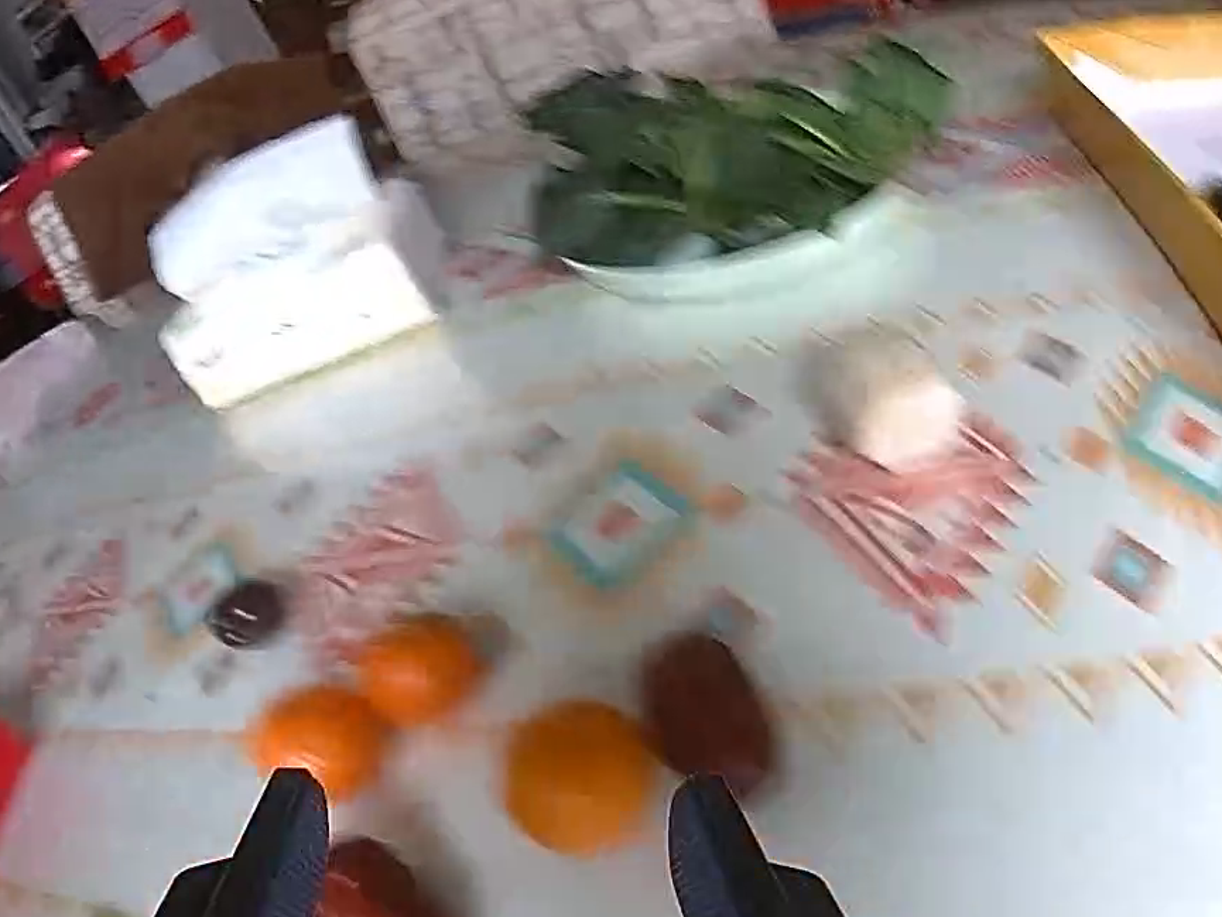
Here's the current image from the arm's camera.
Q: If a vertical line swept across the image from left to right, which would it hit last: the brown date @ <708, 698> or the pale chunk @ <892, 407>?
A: the pale chunk
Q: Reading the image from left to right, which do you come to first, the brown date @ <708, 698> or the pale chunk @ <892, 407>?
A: the brown date
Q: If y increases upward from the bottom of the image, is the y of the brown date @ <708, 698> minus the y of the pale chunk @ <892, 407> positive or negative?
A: negative
